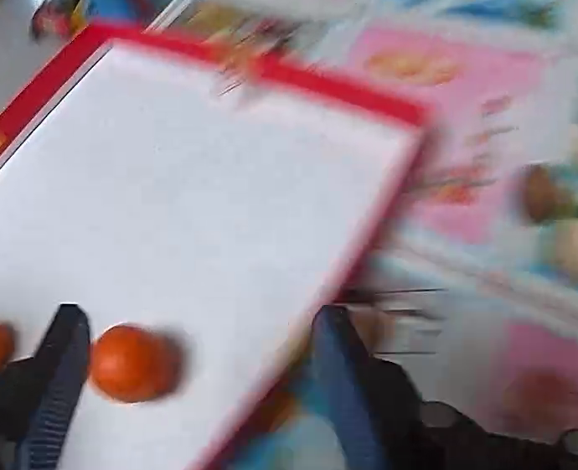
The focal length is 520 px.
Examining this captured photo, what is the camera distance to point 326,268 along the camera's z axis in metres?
0.220

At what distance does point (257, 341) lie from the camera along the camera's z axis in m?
0.208

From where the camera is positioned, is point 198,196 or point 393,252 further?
point 198,196

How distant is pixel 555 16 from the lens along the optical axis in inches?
10.16

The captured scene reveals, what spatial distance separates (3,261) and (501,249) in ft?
0.849

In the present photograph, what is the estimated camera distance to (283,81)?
269mm

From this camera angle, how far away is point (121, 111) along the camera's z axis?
1.001 ft

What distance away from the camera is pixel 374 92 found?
0.237 m

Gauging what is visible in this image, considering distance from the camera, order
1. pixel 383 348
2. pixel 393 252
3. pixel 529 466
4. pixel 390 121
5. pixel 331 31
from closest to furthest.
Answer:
pixel 529 466 → pixel 383 348 → pixel 393 252 → pixel 390 121 → pixel 331 31

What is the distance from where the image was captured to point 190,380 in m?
0.205

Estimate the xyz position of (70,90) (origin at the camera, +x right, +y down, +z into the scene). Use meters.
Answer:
(-0.154, -0.102, 0.334)

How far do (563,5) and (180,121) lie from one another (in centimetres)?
24.6

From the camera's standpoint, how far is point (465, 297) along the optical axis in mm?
199

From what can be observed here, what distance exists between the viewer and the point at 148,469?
0.188 metres

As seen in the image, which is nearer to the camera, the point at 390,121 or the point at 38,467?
the point at 38,467

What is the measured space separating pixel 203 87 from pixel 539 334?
227 millimetres

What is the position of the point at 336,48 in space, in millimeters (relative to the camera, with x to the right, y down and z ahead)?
(31, -112, 298)

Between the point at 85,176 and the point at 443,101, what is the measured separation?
0.206m

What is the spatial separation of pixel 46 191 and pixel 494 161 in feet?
0.819

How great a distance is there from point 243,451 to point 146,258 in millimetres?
105

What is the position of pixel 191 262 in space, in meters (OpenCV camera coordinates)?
(-0.045, 0.013, 0.236)

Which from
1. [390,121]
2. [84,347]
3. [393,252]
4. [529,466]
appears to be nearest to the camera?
[529,466]

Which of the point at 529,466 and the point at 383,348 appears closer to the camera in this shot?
the point at 529,466
